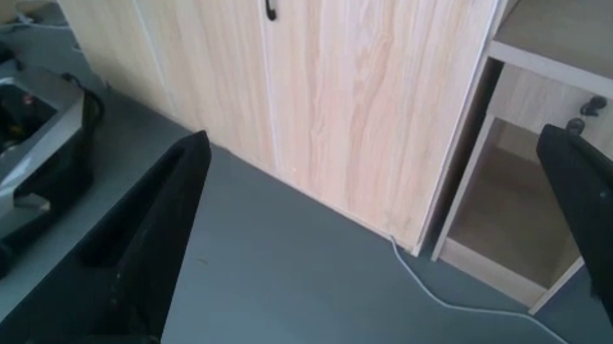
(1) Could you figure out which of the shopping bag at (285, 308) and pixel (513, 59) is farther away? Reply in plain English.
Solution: No shopping bag in view, so I can't say.
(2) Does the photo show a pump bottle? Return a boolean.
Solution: false
(3) Estimate how far from the lens pixel (46, 225) is. Reply in plain English.
Solution: It's about 1090 mm away.
(4) Tell me the distance from the viewpoint to the grey floor at (307, 268). Reply in plain English.
Solution: 1017 mm from the camera.
